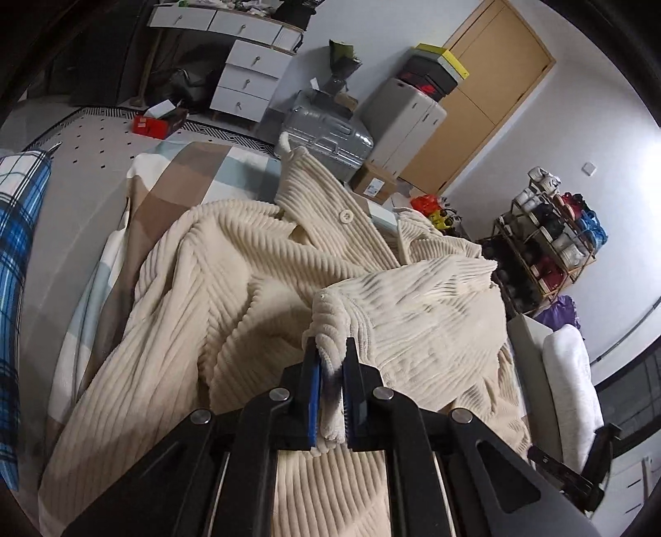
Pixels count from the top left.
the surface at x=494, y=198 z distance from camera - 60.2 inches
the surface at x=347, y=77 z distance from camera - 44.5 inches
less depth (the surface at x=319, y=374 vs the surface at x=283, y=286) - the surface at x=319, y=374
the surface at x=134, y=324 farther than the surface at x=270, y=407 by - 1.6 inches
